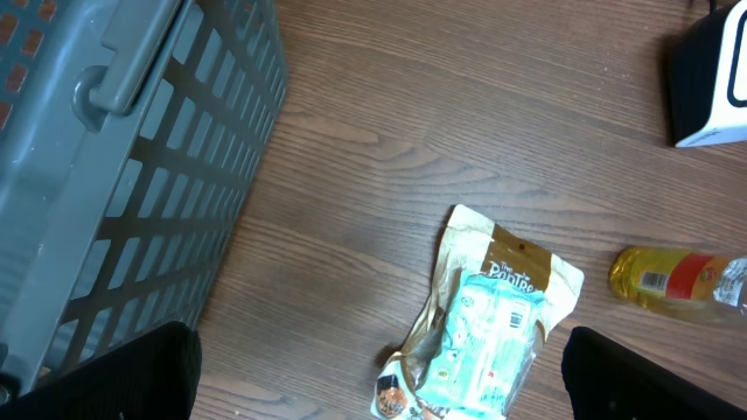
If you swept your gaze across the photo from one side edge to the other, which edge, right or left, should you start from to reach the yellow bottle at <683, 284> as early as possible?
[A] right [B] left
[A] right
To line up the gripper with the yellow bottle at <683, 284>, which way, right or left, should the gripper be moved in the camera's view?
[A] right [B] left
[A] right
